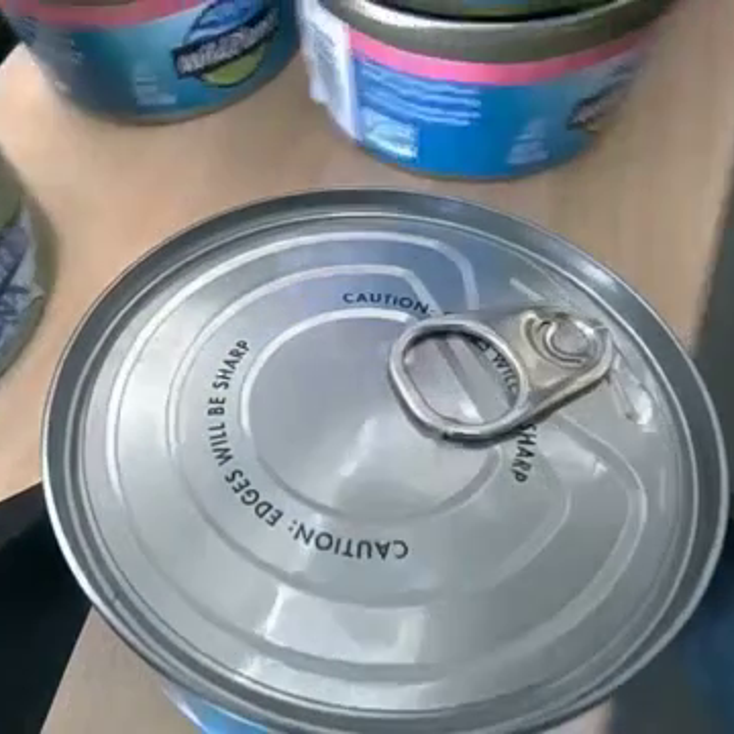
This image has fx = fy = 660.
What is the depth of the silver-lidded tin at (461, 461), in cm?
8.0
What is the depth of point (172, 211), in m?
0.165
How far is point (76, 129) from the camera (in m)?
0.181
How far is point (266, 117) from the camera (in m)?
0.175
